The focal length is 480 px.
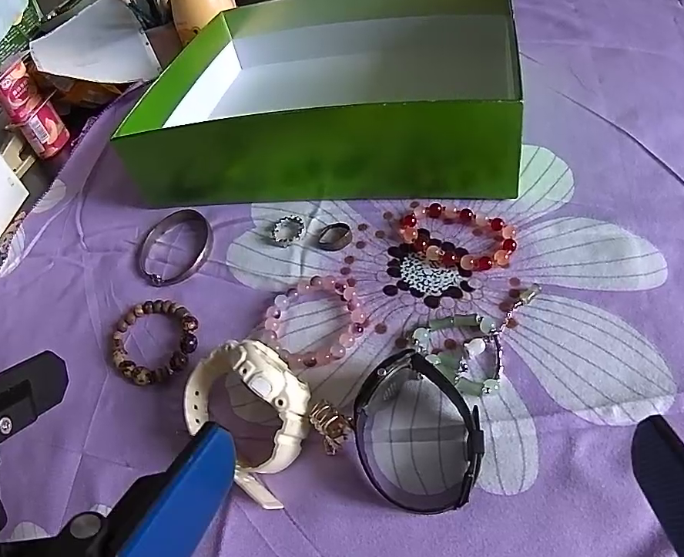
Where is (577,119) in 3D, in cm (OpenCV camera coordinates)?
(17.5, -12.4, 31.6)

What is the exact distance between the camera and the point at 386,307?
257mm

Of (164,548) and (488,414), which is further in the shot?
(488,414)

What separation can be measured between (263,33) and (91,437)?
38.6 cm

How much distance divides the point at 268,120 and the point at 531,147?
0.595 ft

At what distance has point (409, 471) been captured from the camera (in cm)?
20.3

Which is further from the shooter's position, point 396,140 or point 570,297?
point 396,140

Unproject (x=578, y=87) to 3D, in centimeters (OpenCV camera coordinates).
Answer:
(19.2, -16.4, 34.0)

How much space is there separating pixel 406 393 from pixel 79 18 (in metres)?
0.624

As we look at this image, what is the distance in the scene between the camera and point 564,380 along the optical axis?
0.681 feet

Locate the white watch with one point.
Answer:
[247,403]

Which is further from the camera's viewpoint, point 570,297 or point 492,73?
point 492,73

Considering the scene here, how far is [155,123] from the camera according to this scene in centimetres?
35.2

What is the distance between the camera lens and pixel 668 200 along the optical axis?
9.93 inches

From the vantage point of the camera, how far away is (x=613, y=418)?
0.189 meters

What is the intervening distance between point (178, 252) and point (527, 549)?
28.1 centimetres

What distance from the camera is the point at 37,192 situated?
45.4 centimetres

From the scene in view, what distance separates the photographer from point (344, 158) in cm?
28.1
